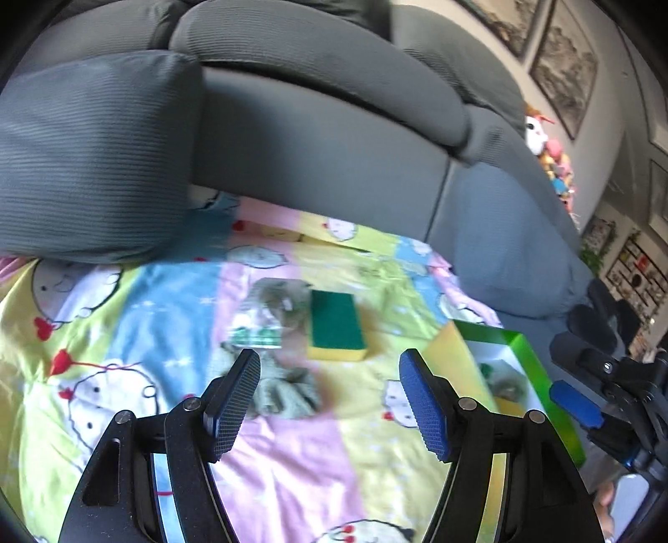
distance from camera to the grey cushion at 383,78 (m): 0.390
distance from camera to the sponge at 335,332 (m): 0.284
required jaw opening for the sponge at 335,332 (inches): 2.3
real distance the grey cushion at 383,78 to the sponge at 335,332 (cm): 49.6
